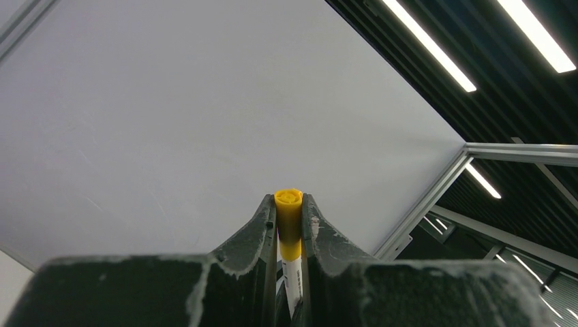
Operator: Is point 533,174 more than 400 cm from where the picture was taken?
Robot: No.
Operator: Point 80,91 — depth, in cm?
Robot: It's about 69.2 cm away.
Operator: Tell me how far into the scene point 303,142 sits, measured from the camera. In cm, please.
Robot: Approximately 77.0 cm.
